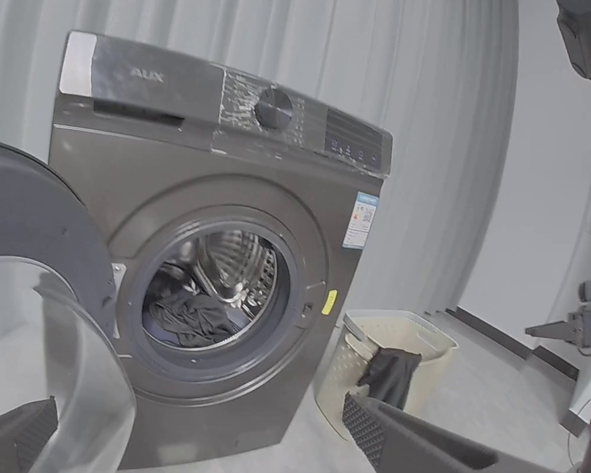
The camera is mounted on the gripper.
Relative to the camera, is point 187,139 nearer than point 11,111? (yes/no) -> yes
If you stretched a string from point 308,28 straight to point 73,313, how long would it be? In cm, please. -> 122.3
Distance from camera: which is greater, point 308,28 or point 423,17? -> point 423,17
Quick one: depth of point 432,333? In cm, please. -> 111.9
Depth order question: does point 39,256 come after point 73,313 going away from the camera? (yes/no) -> no
